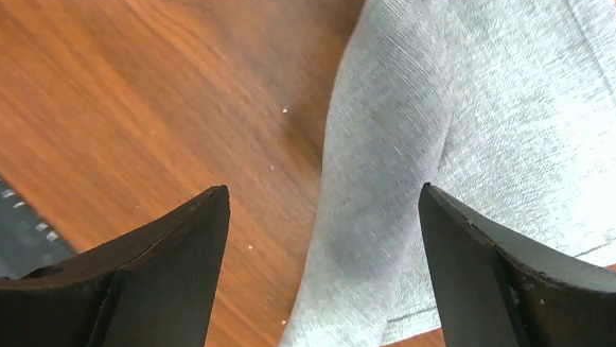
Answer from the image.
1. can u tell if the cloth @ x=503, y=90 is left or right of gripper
Right.
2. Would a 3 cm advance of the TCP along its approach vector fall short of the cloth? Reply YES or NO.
YES.
